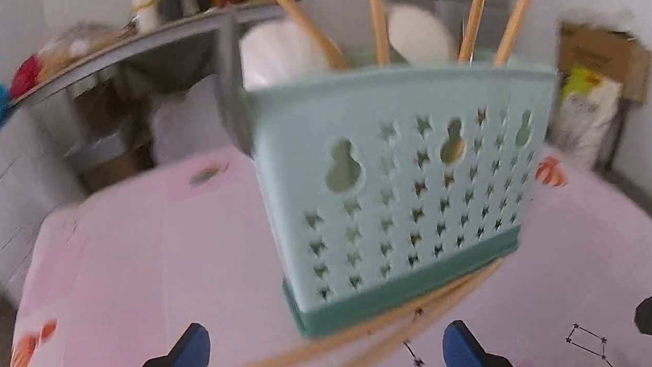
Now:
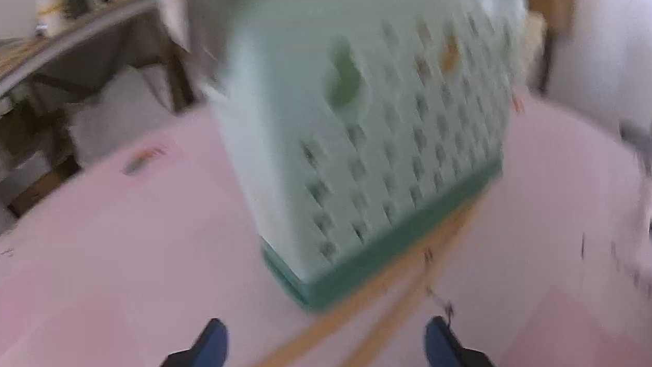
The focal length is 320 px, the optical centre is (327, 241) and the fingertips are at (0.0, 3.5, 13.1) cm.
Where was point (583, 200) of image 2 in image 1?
[590, 286]
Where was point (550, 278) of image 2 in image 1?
[527, 352]
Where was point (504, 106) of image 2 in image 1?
[523, 187]
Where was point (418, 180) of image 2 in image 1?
[416, 249]
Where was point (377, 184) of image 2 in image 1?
[373, 249]
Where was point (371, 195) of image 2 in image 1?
[367, 257]
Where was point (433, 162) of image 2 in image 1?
[433, 235]
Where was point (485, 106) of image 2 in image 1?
[497, 189]
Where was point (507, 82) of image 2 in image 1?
[526, 166]
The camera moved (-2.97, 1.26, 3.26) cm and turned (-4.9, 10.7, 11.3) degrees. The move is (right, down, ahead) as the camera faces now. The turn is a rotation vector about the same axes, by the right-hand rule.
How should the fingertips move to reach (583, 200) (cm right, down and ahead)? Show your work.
Same point in image 1: (590, 286)
Lens distortion: noticeable, but triangulation still works here
Without the rotation = (590, 286) rotated by (4.9, -10.7, -11.3) degrees = (503, 214)
Disparity in x = 503 - 583 = -80 px
Pixels from centre = 503 - 327 = 176 px
Depth = (focal length * move right - pixels from centre * move ahead) / disparity = (320 * (-2.97) - 176 * 3.26) / (-80) = (-950.4 - 573.76) / (-80) = -1524.16 / (-80) = 19.1 cm
Right of the camera ~ 20.2 cm
Down from the camera ~ -3.3 cm
Offset = (right, down, depth) - fingertips = (20.2, -3.3, 19.1) - (0.0, 3.5, 13.1) = (20.2, -6.8, 6.0) cm
Between the fingers? no
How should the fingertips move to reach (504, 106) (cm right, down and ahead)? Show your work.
Same point in image 1: (523, 187)
Lens distortion: too large to triangulate
Depth ~ 17.6 cm
Right of the camera ~ 11.8 cm
Down from the camera ~ -9.0 cm
Offset = (right, down, depth) - fingertips = (11.8, -9.0, 17.6) - (0.0, 3.5, 13.1) = (11.8, -12.5, 4.5) cm
Between the fingers? no
